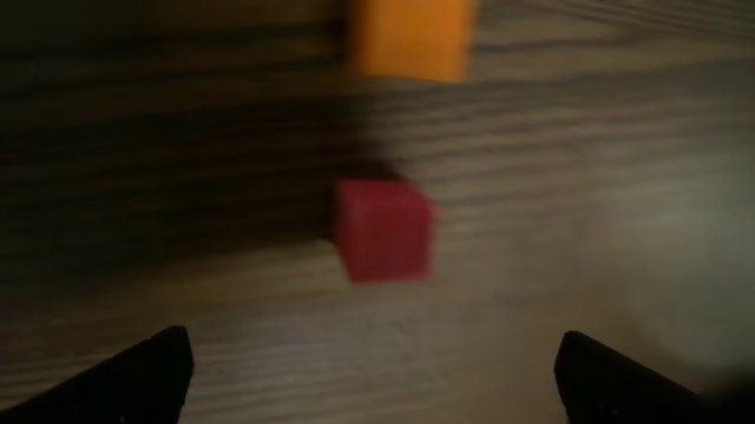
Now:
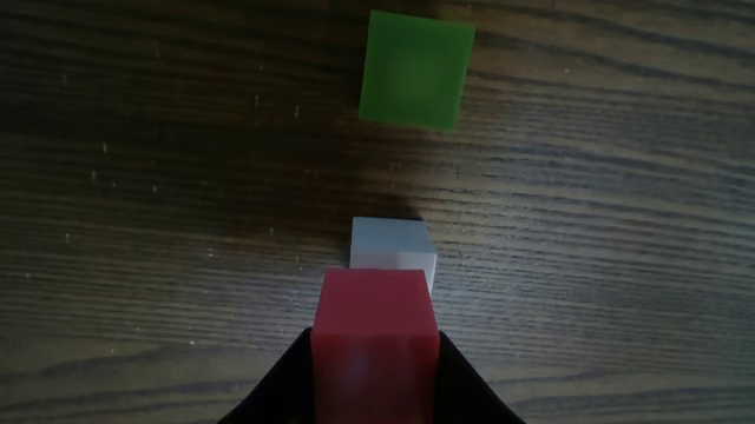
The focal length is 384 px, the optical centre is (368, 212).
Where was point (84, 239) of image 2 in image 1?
out of view
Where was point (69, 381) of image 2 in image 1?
out of view
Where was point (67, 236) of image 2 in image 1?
out of view
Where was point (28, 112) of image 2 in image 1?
out of view
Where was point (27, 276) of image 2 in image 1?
out of view
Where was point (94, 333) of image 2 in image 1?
out of view
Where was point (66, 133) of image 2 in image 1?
out of view
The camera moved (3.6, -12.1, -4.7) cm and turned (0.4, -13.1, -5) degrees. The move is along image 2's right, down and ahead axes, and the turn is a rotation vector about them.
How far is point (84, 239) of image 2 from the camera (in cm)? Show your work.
Match in image 1: out of view, so can't triangulate
Depth ≈ 13.6 cm
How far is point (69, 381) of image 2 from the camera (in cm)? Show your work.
Match in image 1: out of view, so can't triangulate
Depth ≈ 15.7 cm
